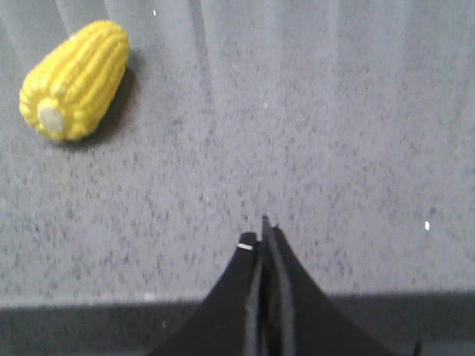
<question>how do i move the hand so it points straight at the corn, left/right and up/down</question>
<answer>It needs 121 millimeters left and 18 millimeters up.</answer>
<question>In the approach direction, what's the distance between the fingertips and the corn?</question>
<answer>Still 146 millimeters.</answer>
